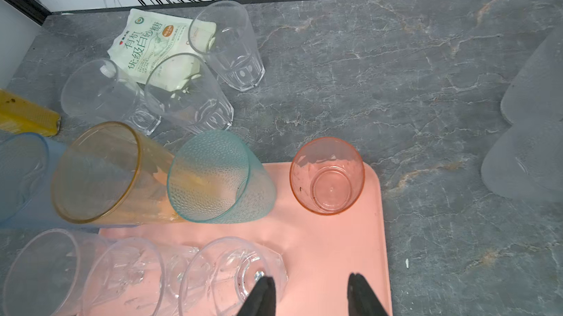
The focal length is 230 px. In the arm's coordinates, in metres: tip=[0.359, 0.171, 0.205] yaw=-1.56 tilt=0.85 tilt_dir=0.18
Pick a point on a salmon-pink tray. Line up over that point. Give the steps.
Salmon-pink tray: pixel (328, 246)
Spot straight below the gripper: (339, 262)
Offset right in the picture ≈ -0.013 m
Offset up in the picture ≈ 0.016 m
Picture right, in the arm's axes = (cos(yaw), sin(yaw)) = (cos(-1.56), sin(-1.56)) = (0.011, -1.000)
Picture up, in the arm's axes = (-sin(yaw), cos(yaw)) = (1.000, 0.011)
Move = offset right · picture right + offset up · picture up = -0.013 · (0.011, -1.000) + 0.016 · (1.000, 0.011) = (0.016, 0.013) m
Target = tip + move = (0.359, 0.171) + (0.016, 0.013) = (0.375, 0.184) m
Length of the move = √(0.016² + 0.013²) = 0.021 m
Lined up already (within 0.02 m)? 0.021 ≥ 0.02, so no
